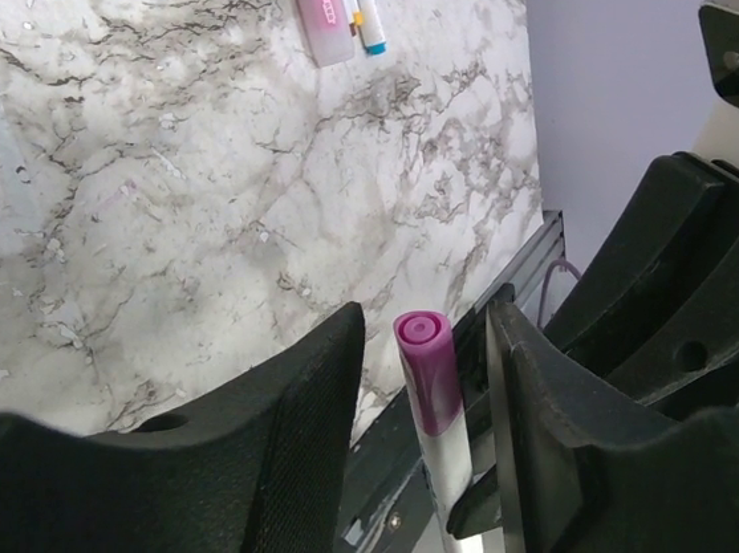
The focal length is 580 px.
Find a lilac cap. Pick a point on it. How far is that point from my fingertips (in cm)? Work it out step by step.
Where the fingertips would meet: at (424, 313), depth ≈ 14.9 cm
Lilac cap: at (421, 328), depth ≈ 12.3 cm
Forward = object depth - fingertip depth = 12.3 - 14.9 = -2.6 cm
Right of the fingertips ≈ 0.1 cm
Down from the fingertips ≈ 0.0 cm
Total distance = sqrt(forward^2 + right^2 + down^2) = sqrt((-2.6)^2 + 0.1^2 + 0.0^2) = 2.6 cm
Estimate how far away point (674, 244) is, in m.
0.17
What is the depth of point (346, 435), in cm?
12.6
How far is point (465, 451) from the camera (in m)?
0.15
